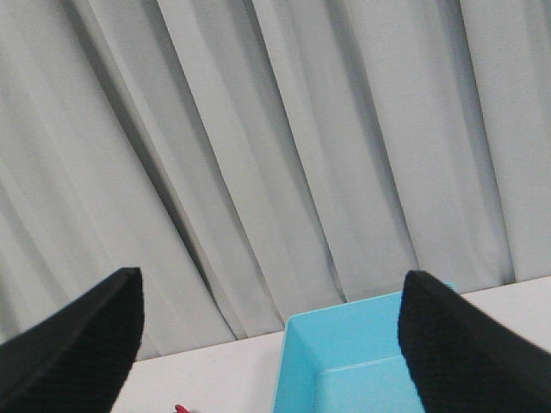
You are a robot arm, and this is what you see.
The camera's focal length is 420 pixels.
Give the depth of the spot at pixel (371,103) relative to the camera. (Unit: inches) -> 23.7
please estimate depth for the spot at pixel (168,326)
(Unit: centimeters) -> 81.9
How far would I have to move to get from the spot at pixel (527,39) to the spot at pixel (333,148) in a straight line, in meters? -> 0.274
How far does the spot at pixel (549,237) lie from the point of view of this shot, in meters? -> 0.641
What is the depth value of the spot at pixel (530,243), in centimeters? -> 64.8
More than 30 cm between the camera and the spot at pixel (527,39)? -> Yes
